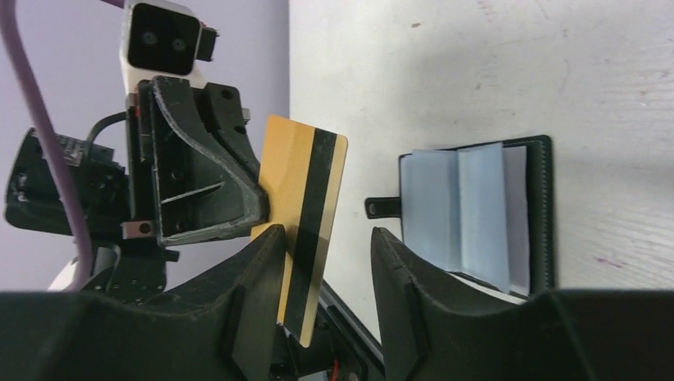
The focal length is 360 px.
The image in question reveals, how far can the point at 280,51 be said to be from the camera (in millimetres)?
710

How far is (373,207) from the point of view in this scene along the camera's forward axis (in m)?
0.348

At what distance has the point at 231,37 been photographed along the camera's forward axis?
67.3 cm

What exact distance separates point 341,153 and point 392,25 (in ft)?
0.913

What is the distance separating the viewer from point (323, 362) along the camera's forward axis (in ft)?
1.673

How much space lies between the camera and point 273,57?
27.87 inches

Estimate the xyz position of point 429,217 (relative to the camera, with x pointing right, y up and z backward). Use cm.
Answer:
(7.9, -2.3, -30.2)

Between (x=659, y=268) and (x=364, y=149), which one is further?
(x=364, y=149)

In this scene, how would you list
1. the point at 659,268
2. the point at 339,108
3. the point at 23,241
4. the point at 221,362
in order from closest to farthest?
the point at 221,362 < the point at 659,268 < the point at 339,108 < the point at 23,241

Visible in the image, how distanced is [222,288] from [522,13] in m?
0.242

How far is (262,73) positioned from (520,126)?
0.579 meters

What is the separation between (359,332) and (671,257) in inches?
13.95

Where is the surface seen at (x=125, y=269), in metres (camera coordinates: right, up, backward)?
(-0.170, -0.064, -0.283)

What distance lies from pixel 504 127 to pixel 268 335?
0.695ft

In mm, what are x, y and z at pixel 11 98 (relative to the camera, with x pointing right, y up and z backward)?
(-520, 147, -557)

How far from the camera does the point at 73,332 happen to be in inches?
1.22

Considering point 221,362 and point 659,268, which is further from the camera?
point 659,268

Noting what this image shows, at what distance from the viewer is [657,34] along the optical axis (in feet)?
0.532

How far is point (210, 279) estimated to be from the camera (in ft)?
0.283

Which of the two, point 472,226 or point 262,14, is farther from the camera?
point 262,14

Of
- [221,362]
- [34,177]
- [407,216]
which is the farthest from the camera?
[407,216]

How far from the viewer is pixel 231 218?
0.560ft

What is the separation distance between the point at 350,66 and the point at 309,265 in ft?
1.164
